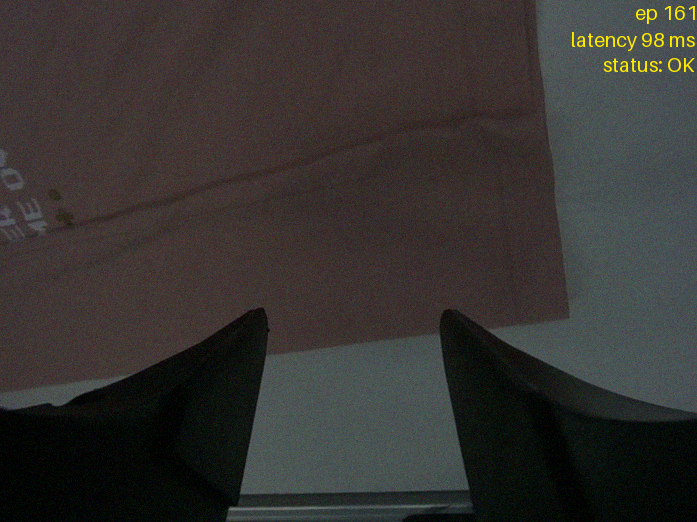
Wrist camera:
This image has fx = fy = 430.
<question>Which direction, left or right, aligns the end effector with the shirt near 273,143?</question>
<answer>Easy: left.</answer>
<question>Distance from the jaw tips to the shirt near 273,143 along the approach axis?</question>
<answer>Still 11.1cm.</answer>
